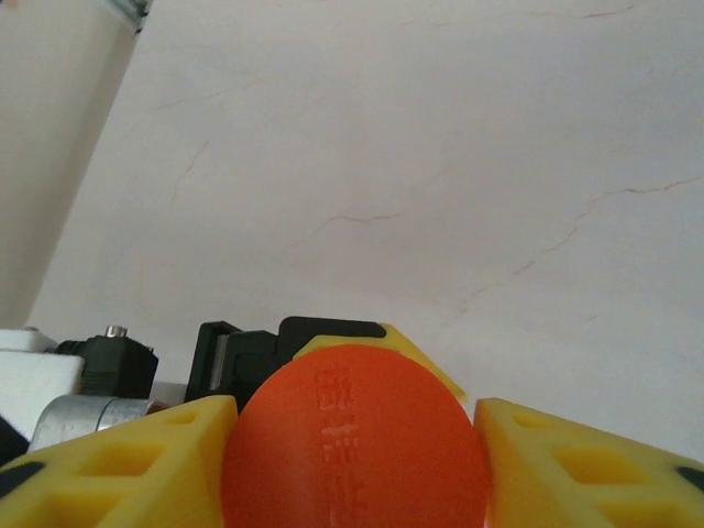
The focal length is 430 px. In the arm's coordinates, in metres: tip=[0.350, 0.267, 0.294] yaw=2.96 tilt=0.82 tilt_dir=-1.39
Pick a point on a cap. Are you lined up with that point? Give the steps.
Cap: at (330, 473)
Where the gripper would land if it went straight down: (356, 418)
Error right in the picture ≈ 0.000 m
Error up in the picture ≈ -0.008 m
Picture right, in the arm's axes = (cos(yaw), sin(yaw)) = (cos(2.96), sin(2.96)) = (-0.984, 0.181)
Picture up, in the arm's axes = (-sin(yaw), cos(yaw)) = (-0.181, -0.984)
Move = error right × picture right + error up × picture up = 0.000 × (-0.984, 0.181) + (-0.008) × (-0.181, -0.984) = (0.001, 0.008) m
Goal = tip + move = (0.350, 0.267) + (0.001, 0.008) = (0.351, 0.275) m
Distance to move = √(0.001² + 0.008²) = 0.008 m
Lined up (within 0.02 m)? 0.008 < 0.02, so yes
